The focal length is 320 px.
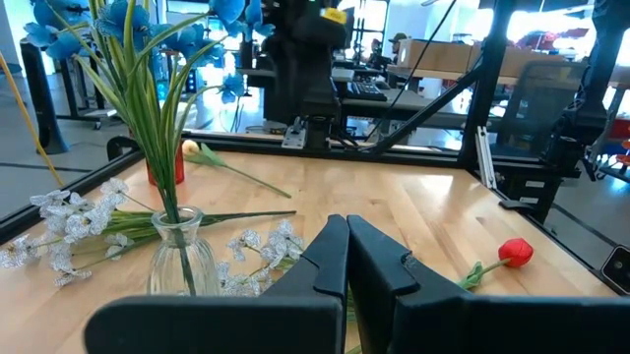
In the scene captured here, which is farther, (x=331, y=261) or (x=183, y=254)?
(x=183, y=254)

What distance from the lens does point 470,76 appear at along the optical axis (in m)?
0.700

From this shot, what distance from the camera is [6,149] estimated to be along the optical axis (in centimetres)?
285.7

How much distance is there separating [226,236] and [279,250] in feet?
0.369

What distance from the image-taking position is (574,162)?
0.770 metres

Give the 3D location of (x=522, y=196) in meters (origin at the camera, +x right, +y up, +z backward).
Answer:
(0.512, -0.040, -0.793)

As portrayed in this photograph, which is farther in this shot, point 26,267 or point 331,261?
point 26,267

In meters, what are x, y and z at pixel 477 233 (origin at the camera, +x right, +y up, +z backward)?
(0.247, -0.083, -0.490)

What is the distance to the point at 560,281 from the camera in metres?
0.388

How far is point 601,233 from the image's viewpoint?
2246mm

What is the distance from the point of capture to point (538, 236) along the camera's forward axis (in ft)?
1.619

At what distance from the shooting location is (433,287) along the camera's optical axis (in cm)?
6.0

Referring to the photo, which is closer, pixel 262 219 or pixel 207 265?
pixel 207 265

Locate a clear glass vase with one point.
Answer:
(182,261)

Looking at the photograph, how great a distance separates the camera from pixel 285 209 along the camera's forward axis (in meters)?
0.504

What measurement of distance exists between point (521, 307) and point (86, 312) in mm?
347

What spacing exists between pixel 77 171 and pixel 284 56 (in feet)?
9.839

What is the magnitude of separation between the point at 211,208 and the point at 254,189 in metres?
0.098
